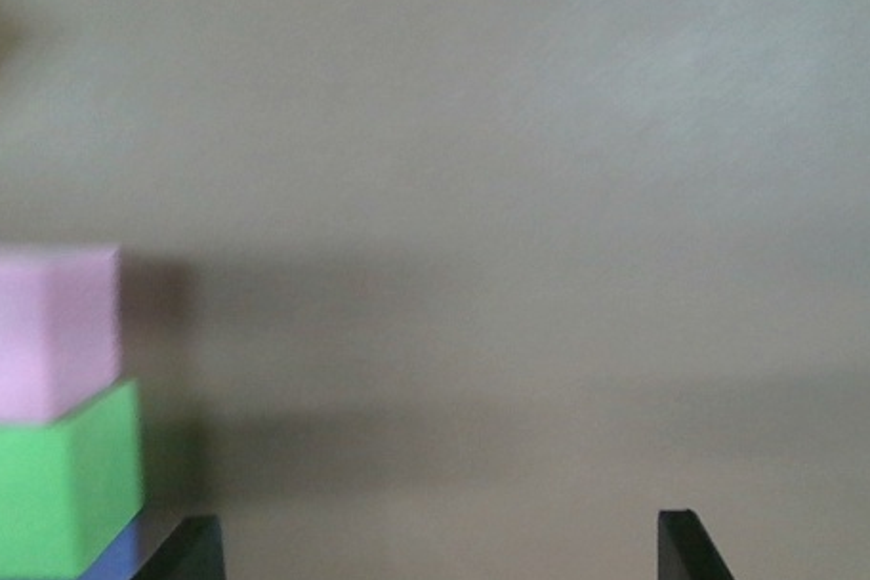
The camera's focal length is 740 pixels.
the green block at column 12, row 502 from gripper fingertips:
18.6 cm
